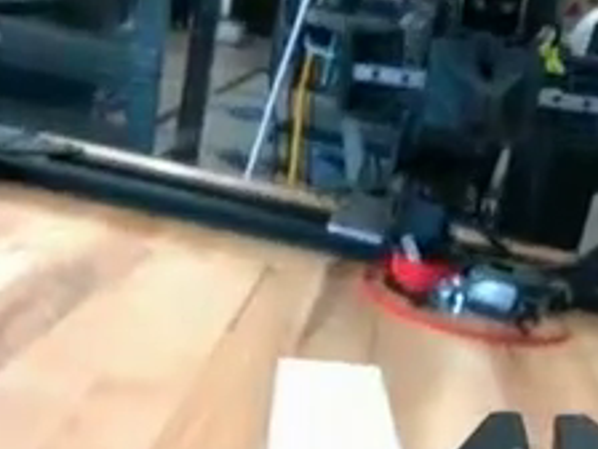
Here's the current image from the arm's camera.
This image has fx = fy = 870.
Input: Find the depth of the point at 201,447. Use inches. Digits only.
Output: 15.0
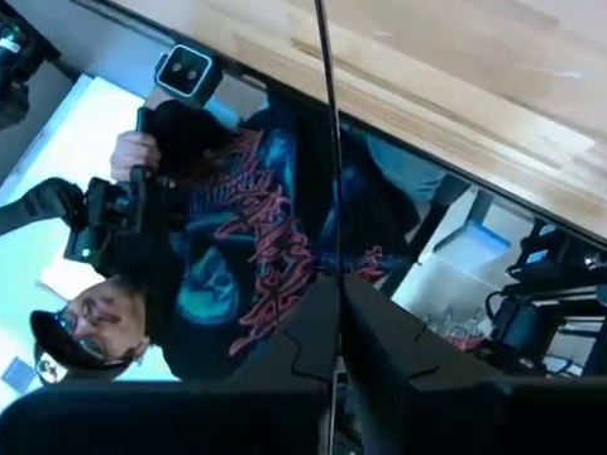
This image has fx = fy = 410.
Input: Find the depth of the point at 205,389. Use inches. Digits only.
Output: 1.4
